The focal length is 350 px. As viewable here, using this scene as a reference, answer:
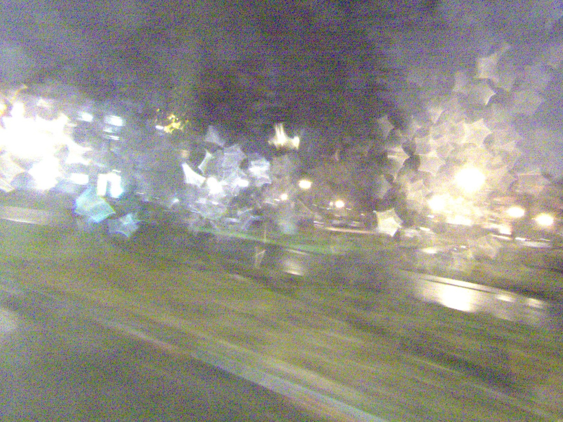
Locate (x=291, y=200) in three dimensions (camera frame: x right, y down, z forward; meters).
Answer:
(0.52, -0.47, 17.14)

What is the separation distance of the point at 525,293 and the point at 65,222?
15631 mm

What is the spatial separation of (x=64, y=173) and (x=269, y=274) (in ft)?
164

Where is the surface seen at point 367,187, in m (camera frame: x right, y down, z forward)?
(6.09, -1.59, 24.27)

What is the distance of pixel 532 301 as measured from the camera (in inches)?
310

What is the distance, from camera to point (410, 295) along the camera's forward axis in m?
7.31

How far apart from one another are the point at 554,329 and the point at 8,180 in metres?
56.5

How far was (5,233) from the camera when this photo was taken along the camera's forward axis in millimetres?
9760

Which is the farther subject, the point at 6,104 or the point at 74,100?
the point at 6,104

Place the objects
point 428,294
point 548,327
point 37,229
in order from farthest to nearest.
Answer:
point 37,229
point 428,294
point 548,327

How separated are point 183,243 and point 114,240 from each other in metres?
1.93

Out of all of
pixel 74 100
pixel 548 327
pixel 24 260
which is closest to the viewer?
pixel 548 327

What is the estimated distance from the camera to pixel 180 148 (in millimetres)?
7366

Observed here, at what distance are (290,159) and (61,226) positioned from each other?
9.52 m

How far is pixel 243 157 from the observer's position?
25.6 metres

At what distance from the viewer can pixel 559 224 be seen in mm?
73813

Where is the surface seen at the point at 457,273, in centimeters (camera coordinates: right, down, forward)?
(564, 194, 1078)

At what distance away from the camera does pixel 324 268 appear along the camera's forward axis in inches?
371

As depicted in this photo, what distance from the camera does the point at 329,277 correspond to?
8.28 m

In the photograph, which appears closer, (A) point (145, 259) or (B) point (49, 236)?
(A) point (145, 259)

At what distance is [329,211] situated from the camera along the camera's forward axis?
80.7 ft

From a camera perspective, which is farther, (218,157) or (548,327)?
(218,157)

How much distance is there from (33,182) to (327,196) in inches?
1583
